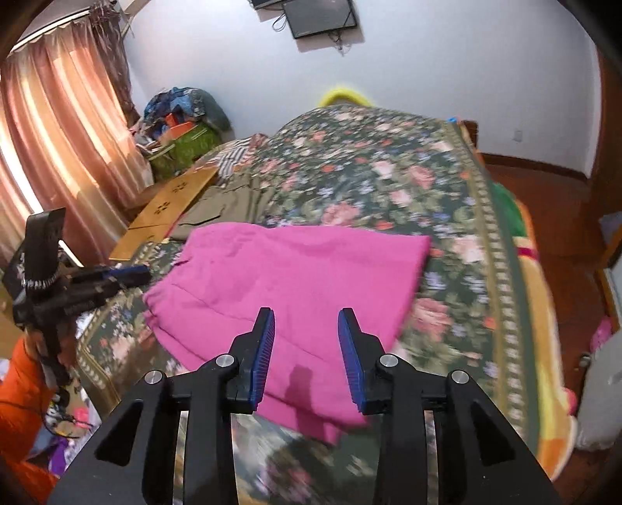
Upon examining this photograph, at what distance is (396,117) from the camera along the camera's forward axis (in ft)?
1.92

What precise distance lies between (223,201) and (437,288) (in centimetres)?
44.9

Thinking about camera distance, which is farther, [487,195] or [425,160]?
[425,160]

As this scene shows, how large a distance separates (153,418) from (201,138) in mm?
1878

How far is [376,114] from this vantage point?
0.63 meters

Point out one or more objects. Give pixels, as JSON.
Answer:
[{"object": "curtain", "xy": [58, 148]}]

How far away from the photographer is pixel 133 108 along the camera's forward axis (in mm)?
1400

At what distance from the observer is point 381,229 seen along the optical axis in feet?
1.12

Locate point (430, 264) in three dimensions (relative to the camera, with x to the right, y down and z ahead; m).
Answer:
(0.164, 0.009, 0.282)

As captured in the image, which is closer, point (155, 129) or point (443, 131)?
point (443, 131)

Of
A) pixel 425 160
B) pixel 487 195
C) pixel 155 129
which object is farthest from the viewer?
pixel 155 129

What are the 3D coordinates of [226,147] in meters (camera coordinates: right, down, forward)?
(-0.409, -0.579, 1.127)

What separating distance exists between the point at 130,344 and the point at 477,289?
0.53m

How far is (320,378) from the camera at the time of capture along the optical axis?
0.16m

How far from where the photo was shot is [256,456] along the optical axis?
0.406 ft

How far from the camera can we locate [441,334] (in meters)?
0.20

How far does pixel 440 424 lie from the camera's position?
0.06 metres

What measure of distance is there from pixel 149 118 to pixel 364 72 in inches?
62.41
